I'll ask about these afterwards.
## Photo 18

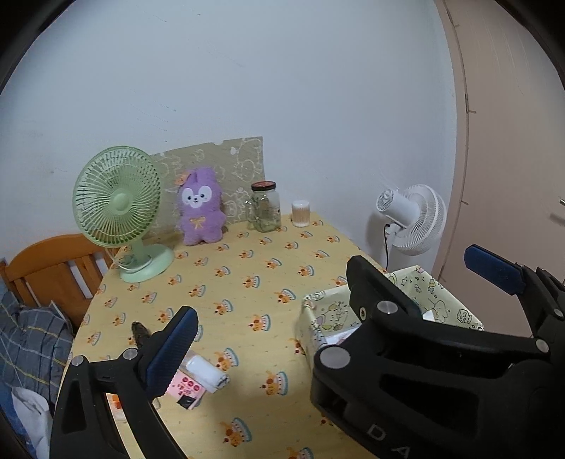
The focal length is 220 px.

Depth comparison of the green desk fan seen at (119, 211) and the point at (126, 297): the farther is the point at (126, 297).
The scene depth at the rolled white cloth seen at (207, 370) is 24.7cm.
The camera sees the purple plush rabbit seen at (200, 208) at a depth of 56.9cm.
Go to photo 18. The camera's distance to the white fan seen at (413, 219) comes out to 70.7cm.
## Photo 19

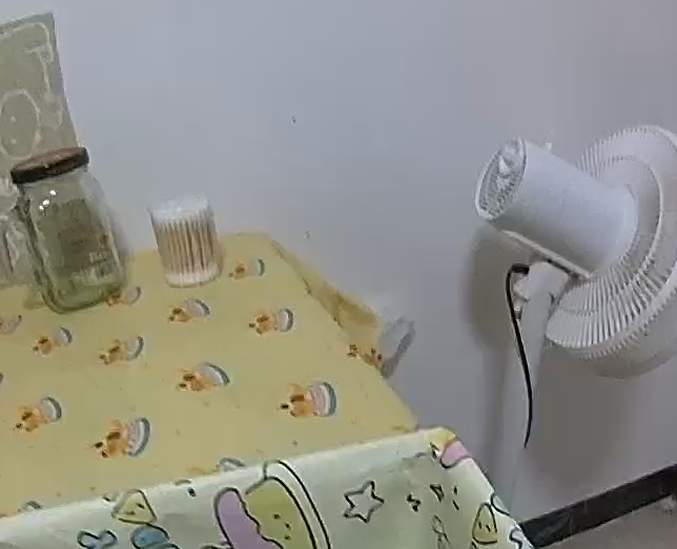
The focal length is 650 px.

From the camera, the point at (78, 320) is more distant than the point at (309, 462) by 34.6cm.
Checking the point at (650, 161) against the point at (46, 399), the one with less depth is the point at (46, 399).
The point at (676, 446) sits 116.5cm from the camera.
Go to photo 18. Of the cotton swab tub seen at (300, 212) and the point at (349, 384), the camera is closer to the point at (349, 384).
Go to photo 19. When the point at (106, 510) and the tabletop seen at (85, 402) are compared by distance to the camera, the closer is the point at (106, 510).
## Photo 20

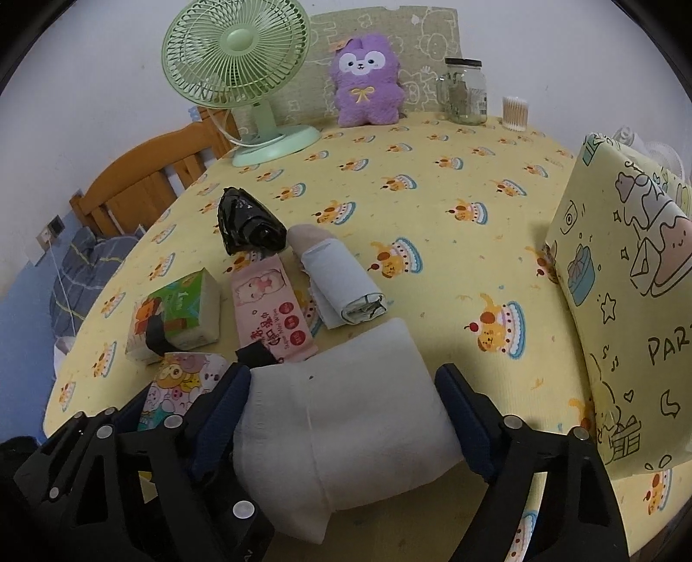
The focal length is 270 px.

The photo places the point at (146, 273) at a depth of 23.5cm.
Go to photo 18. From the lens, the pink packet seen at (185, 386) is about 22.7cm away.
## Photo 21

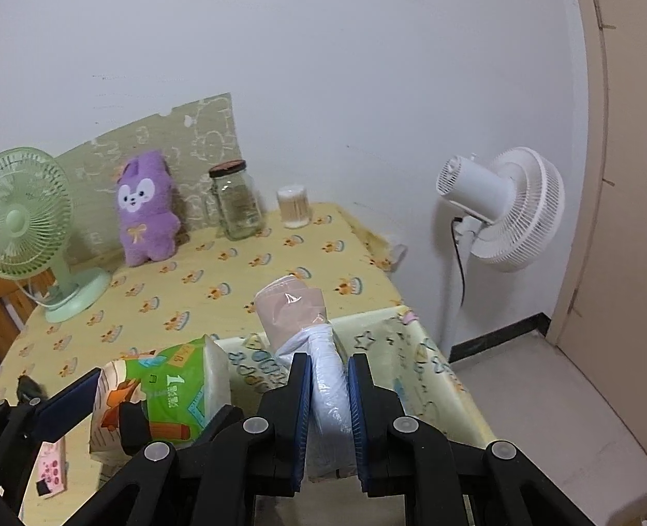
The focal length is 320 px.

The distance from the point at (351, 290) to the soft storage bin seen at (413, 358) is 22.2cm.
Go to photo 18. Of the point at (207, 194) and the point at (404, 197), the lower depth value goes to the point at (207, 194).
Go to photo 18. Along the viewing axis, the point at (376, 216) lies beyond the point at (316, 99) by 30.1cm.
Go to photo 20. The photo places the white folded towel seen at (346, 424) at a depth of 8.9cm.
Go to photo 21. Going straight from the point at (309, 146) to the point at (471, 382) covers 97.0cm.
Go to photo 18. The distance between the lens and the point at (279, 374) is 26.0cm.
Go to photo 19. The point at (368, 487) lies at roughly 19.8cm from the camera.
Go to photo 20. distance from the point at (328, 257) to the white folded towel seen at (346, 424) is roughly 10.3cm
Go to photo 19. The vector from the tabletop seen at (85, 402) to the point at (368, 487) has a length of 28.2cm.
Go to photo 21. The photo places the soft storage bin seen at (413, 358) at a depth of 18.1cm.
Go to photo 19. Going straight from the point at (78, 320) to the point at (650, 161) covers 60.4cm.
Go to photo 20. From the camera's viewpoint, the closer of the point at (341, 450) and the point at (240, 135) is the point at (341, 450).
